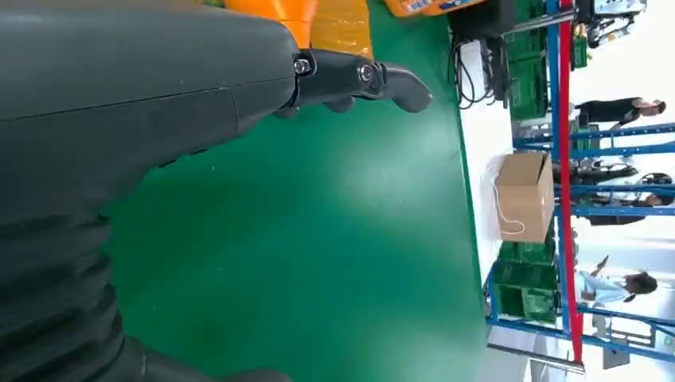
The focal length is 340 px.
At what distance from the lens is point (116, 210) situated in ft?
0.72

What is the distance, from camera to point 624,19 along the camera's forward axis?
3.12 meters
